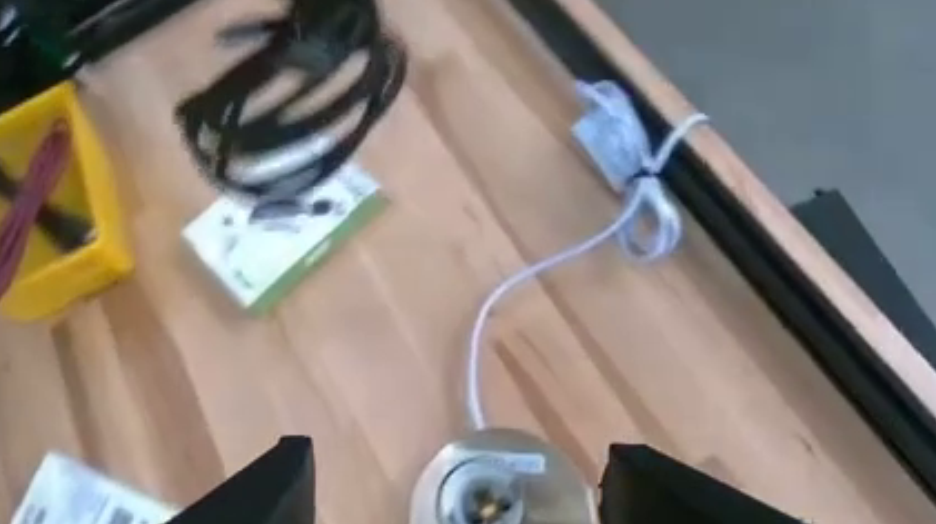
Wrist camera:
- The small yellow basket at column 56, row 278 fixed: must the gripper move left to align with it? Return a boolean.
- true
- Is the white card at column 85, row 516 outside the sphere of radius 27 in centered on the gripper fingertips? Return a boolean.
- false
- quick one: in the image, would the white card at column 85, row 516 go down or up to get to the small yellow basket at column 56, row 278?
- up
